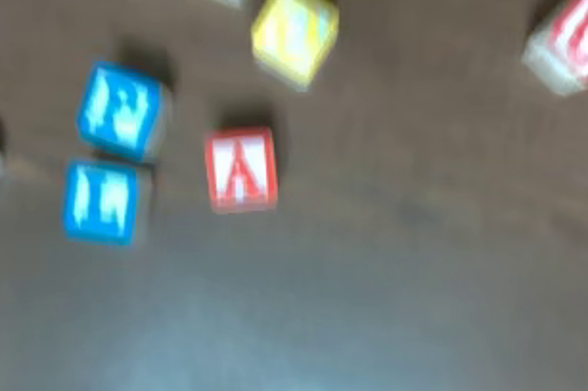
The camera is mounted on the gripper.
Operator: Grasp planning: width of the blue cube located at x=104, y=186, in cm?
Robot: 3.4 cm.
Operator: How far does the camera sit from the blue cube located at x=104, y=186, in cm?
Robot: 27.2 cm.
